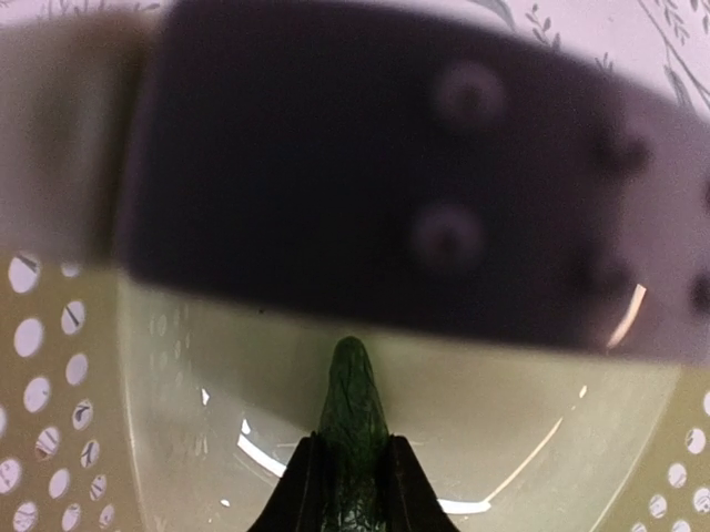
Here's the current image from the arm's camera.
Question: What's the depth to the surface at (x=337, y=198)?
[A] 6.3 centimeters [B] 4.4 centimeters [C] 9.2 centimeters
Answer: [C] 9.2 centimeters

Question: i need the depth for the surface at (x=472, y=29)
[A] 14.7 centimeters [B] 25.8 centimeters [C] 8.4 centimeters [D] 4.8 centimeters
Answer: [C] 8.4 centimeters

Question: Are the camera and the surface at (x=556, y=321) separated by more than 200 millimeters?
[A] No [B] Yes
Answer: [A] No

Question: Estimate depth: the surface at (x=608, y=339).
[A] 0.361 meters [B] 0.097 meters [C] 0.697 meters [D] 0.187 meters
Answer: [B] 0.097 meters

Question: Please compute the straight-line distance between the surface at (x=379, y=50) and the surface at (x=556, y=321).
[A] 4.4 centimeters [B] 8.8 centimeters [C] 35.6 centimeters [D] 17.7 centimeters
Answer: [B] 8.8 centimeters

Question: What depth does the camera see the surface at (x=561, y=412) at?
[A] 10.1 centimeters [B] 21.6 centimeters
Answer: [A] 10.1 centimeters

